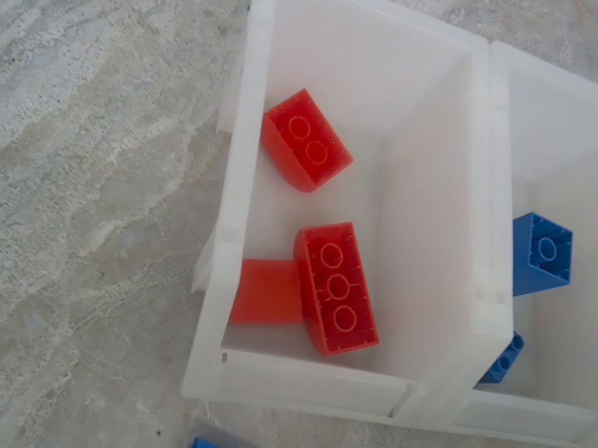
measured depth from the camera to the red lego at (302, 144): 23.7 centimetres
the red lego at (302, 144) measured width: 3.8 centimetres
